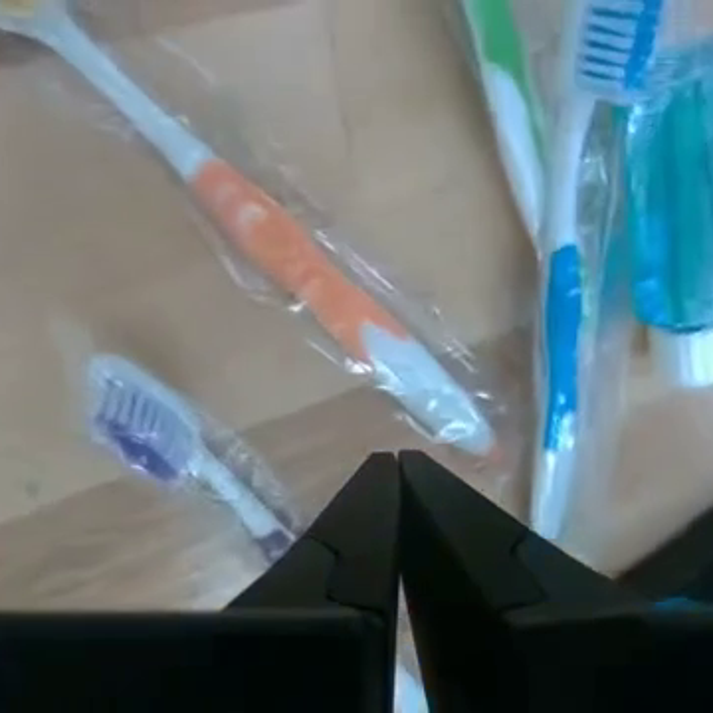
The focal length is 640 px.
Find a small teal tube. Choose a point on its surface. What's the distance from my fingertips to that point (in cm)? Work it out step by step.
Where the fingertips would meet: pixel (402, 474), depth ≈ 11.0 cm
Small teal tube: pixel (684, 125), depth ≈ 14.3 cm
Forward = object depth - fingertip depth = 14.3 - 11.0 = 3.3 cm
Right of the fingertips ≈ 6.6 cm
Down from the fingertips ≈ -7.2 cm
Distance = √(forward² + right² + down²) = √(3.3² + 6.6² + (-7.2)²) = 10.3 cm
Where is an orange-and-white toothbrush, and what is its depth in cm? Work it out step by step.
Location: (262, 228)
Edges: (221, 229), (259, 188)
Size in pixels = √((259 - 221)² + (229 - 188)²) = 56 px
Actual size ≈ 1.2 cm
Distance = focal length × actual size / size in pixels = 640 × 1.2 / 56 = 13.7 cm
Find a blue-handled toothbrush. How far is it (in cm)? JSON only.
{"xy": [609, 32], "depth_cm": 11.8}
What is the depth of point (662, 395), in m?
0.213
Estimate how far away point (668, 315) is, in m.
0.171
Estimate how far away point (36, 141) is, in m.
0.114
